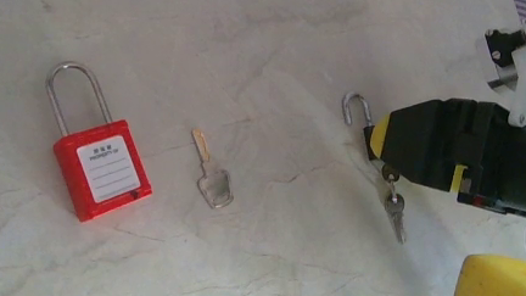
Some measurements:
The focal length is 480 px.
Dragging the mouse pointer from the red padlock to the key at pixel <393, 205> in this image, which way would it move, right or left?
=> right
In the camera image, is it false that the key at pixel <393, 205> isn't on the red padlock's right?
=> yes
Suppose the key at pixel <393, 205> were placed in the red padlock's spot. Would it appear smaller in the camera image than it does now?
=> no
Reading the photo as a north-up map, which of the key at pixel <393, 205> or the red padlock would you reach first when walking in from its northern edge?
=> the red padlock
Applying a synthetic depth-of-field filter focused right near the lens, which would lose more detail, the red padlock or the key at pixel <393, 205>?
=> the key
